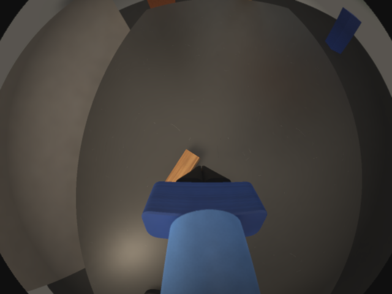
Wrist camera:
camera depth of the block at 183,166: 244 mm
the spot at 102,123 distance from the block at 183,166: 265 mm
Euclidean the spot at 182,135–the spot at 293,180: 243 mm
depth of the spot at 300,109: 248 mm
